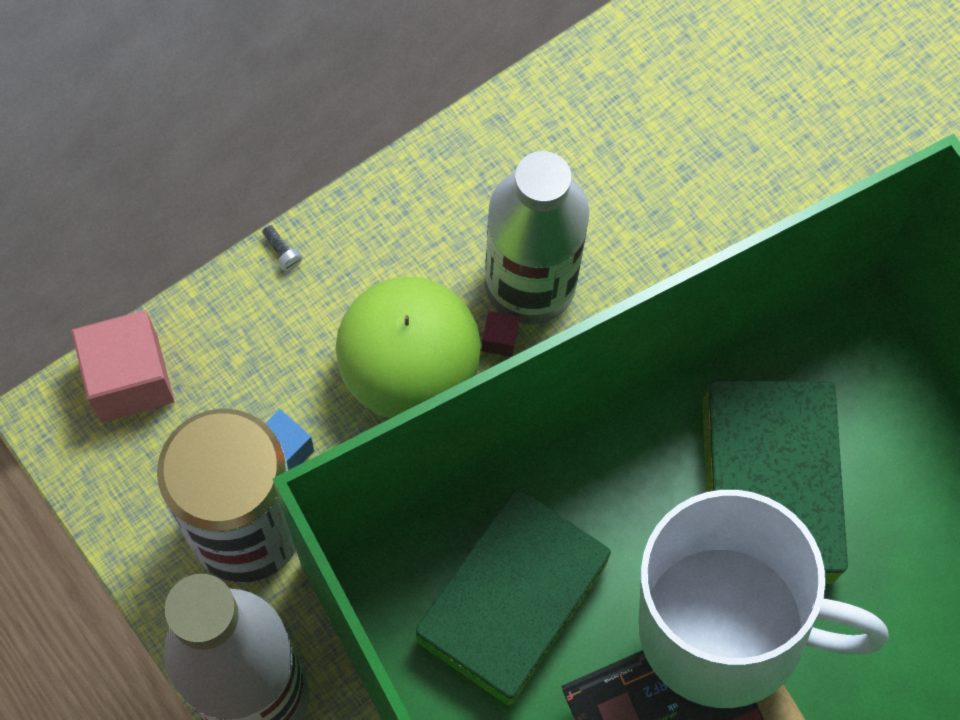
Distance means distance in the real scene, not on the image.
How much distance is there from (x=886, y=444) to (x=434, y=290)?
0.939 ft

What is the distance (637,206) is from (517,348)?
0.404 ft

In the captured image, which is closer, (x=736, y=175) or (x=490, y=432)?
(x=490, y=432)

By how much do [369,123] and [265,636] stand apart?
968 mm

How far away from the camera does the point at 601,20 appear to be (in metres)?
1.100

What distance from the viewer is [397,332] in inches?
36.82

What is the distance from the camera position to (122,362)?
96.0 centimetres

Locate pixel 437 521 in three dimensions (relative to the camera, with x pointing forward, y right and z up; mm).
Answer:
(974, -25, -94)

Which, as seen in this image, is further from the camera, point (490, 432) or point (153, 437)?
point (153, 437)

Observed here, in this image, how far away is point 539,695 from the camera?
93.9cm

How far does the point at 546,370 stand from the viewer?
863 millimetres

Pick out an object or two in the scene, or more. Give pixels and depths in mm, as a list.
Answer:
- can [227,493]: 854 mm

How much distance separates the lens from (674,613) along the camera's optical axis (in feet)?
2.906

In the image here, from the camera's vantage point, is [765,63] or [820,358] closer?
[820,358]

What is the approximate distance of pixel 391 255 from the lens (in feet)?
3.402

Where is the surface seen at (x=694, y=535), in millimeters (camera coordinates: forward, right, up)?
(870, 112, -91)

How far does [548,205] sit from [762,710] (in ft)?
0.981

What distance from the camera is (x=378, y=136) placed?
5.645 ft
